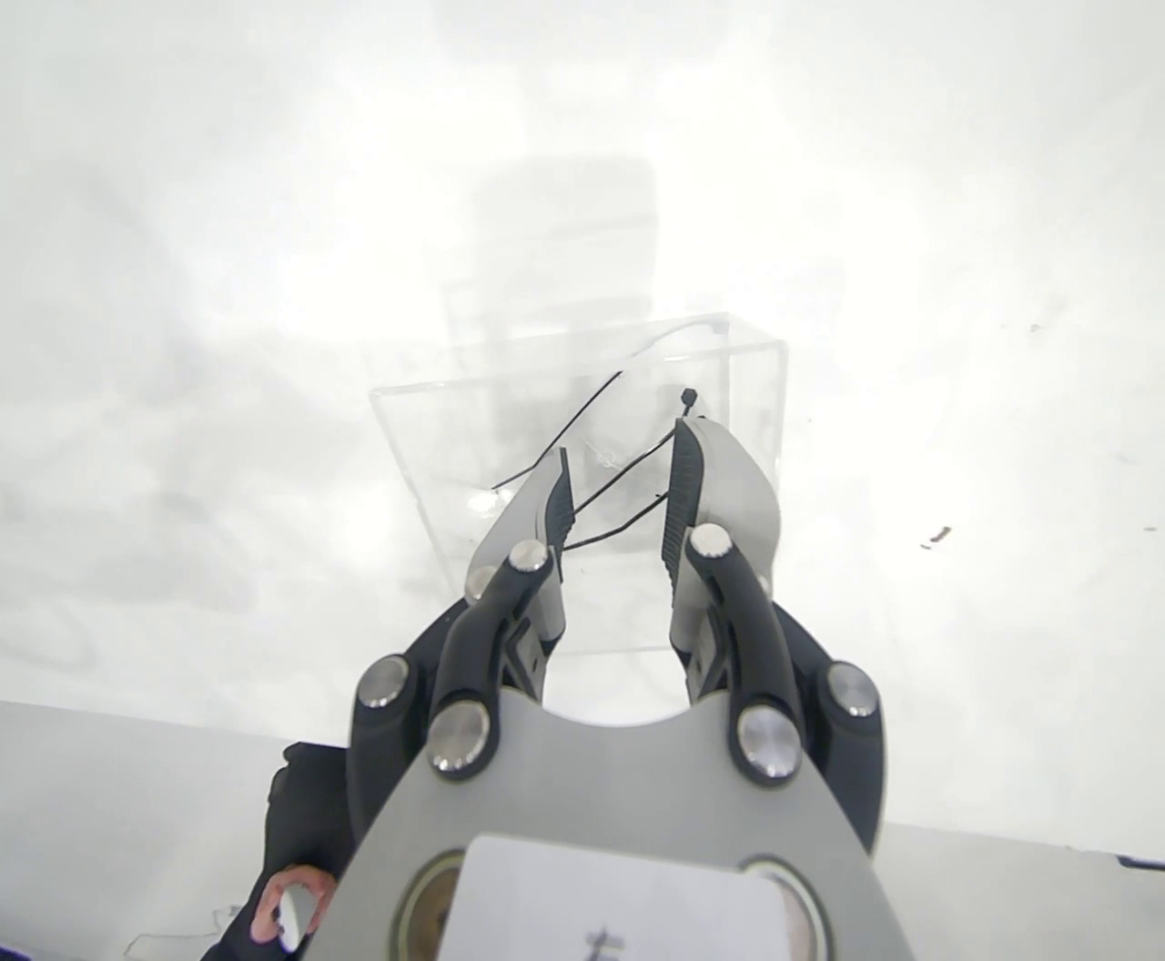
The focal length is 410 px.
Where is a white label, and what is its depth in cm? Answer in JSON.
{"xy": [528, 899], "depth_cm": 4.6}
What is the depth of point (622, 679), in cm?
19.9
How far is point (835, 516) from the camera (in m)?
0.153
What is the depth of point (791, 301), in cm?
12.0
